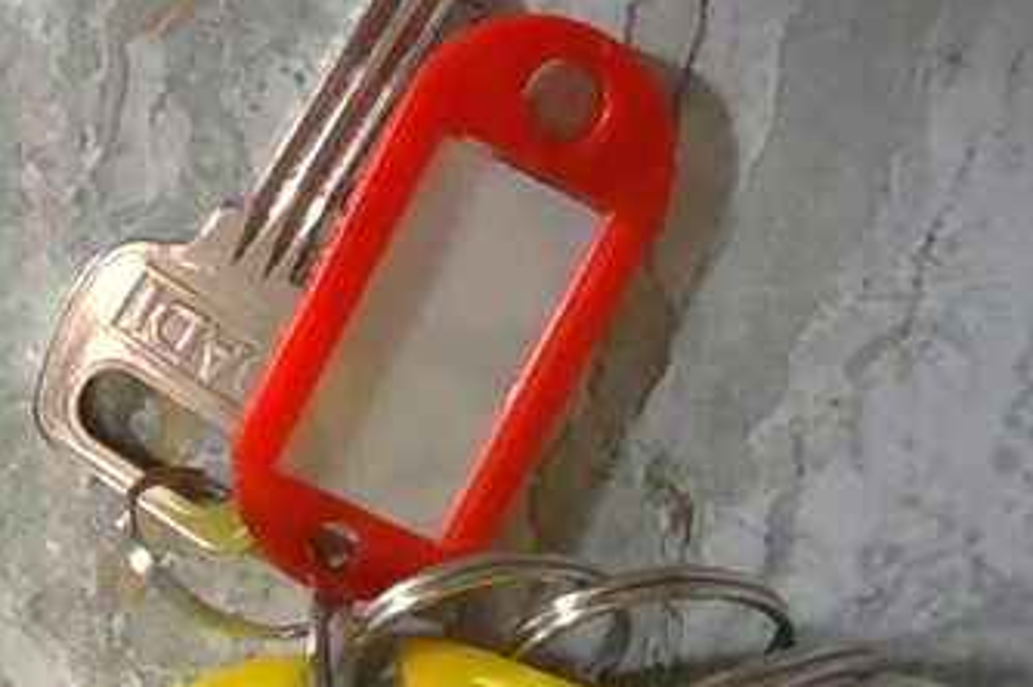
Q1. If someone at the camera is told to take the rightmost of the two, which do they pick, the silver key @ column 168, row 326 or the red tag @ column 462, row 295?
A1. the red tag

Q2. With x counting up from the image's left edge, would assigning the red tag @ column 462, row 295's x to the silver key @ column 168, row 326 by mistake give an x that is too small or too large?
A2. too large

